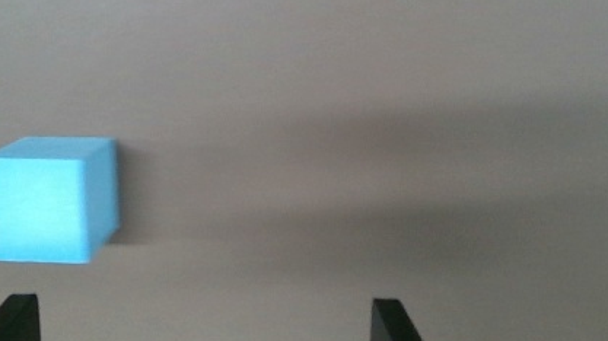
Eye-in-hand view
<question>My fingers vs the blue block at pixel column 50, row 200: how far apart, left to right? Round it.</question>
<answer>Left 10cm</answer>
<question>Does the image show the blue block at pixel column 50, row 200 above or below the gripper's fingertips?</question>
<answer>Above</answer>
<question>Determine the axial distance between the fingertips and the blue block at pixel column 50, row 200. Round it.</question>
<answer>15cm</answer>
